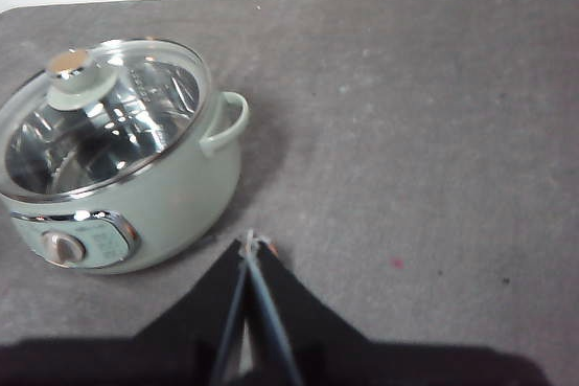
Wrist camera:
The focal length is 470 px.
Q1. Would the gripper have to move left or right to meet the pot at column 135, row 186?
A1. left

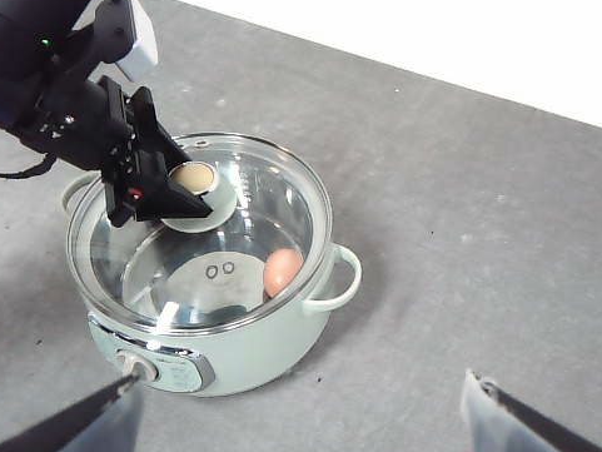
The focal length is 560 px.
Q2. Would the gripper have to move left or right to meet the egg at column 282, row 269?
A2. left

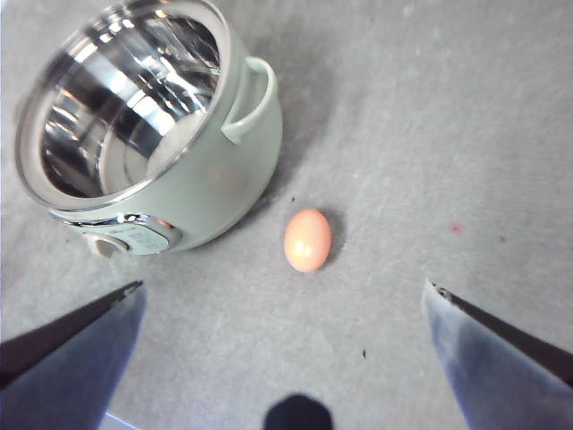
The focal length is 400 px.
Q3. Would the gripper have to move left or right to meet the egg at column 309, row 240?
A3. right

